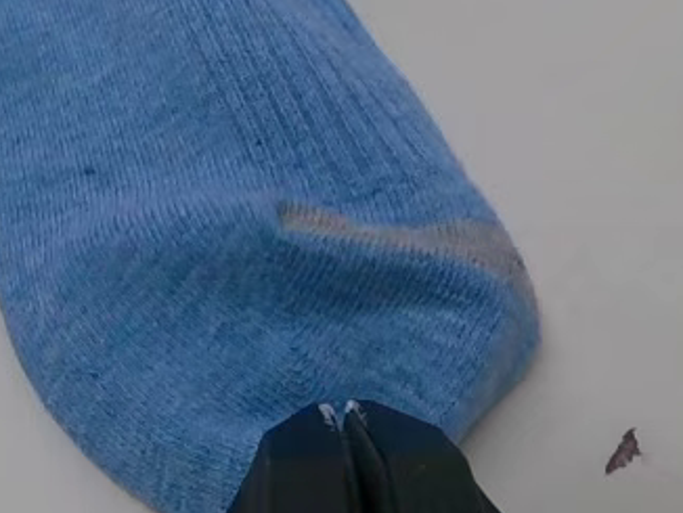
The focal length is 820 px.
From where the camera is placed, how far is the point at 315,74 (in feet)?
0.441

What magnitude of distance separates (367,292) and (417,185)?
2.1 cm

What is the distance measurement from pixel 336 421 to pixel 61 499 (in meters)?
0.037

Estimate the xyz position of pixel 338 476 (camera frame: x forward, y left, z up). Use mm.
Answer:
(75, 0, -21)

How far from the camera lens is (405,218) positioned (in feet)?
0.388

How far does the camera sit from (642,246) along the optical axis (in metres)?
0.122

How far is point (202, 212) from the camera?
116mm

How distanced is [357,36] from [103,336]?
0.228 ft

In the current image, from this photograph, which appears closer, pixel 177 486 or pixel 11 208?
pixel 177 486

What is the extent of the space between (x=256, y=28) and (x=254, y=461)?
8.3cm

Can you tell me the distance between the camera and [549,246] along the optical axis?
0.121m

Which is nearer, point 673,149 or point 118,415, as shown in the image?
point 118,415

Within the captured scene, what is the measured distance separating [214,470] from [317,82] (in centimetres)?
6.5

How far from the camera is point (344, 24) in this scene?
14.8 cm

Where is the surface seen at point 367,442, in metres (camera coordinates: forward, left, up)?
(0.086, -0.003, -0.020)

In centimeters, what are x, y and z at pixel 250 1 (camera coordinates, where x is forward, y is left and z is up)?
(14.5, 1.6, 4.3)

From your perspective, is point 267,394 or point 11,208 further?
point 11,208

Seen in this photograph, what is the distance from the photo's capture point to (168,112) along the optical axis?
0.134 m

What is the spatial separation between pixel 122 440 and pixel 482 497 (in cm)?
4.9

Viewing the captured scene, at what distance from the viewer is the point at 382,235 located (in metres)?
0.114

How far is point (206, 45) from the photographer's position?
139 millimetres
